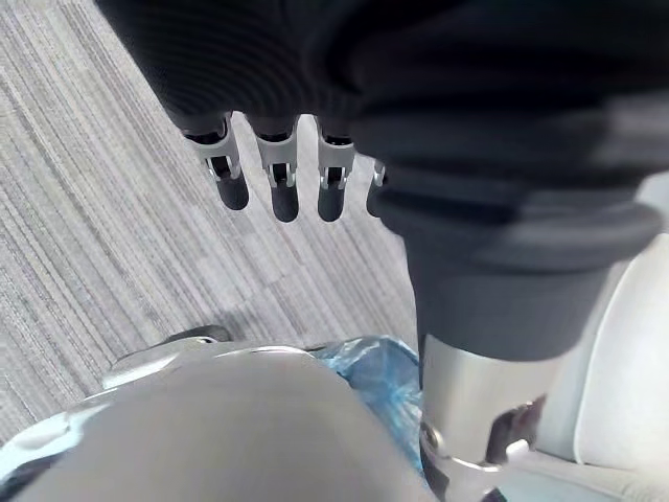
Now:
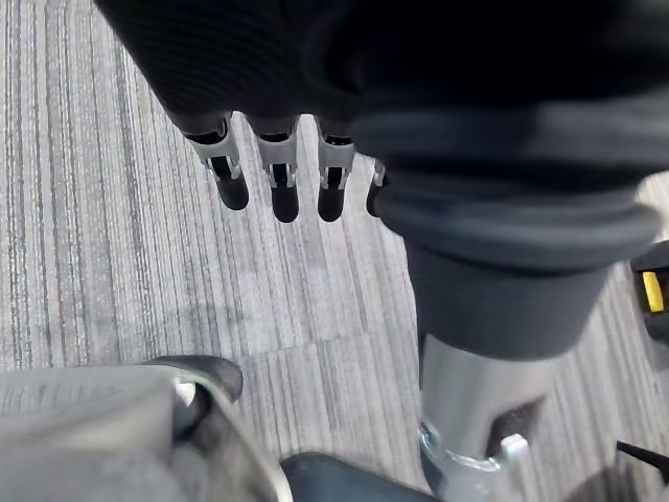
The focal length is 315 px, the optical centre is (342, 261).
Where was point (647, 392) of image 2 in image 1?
hidden
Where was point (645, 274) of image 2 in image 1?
hidden
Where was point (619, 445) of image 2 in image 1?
hidden
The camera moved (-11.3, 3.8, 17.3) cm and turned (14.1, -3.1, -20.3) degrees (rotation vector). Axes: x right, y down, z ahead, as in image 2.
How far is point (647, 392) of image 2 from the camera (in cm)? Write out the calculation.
Match in image 1: hidden, so can't triangulate
Depth by eye ≈ 79.5 cm
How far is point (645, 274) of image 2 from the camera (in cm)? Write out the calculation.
Match in image 1: hidden, so can't triangulate
Depth by eye ≈ 91.9 cm
